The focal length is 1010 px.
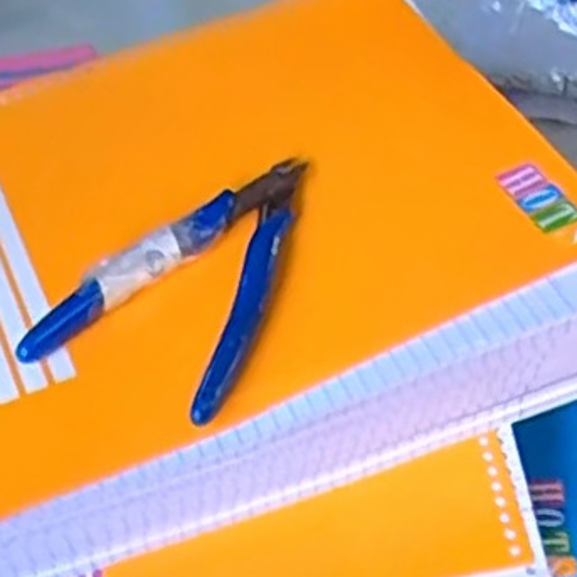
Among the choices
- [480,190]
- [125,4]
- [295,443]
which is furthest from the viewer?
[125,4]

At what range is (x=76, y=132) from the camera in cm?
40.4

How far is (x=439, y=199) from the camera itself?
1.236 feet

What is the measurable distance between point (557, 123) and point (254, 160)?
1.304 ft

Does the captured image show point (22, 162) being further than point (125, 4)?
No

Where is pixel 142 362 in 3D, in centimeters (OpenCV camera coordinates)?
(-4.8, 2.4, 33.4)

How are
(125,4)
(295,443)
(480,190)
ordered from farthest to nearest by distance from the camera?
1. (125,4)
2. (480,190)
3. (295,443)

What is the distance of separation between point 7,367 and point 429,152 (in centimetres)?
17.3

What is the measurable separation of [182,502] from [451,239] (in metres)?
0.133

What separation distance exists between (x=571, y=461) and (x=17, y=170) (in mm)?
257

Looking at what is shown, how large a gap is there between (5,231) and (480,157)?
0.591ft

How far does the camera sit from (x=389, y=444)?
1.192 ft

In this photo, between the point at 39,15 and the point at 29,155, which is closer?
the point at 29,155

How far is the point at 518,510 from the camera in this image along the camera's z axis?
0.351 metres

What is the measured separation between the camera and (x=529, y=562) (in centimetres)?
33.8

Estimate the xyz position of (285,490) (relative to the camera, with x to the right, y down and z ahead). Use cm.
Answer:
(-0.1, 7.1, 35.8)

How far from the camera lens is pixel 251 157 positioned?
1.289 ft

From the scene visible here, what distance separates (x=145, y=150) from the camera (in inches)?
15.79

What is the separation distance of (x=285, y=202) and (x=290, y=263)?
0.024 metres

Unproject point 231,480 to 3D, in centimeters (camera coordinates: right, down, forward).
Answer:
(-1.9, 6.3, 33.4)

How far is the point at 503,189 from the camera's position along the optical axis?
37.3 cm

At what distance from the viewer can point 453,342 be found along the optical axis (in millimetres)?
329

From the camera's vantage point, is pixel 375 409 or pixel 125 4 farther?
pixel 125 4
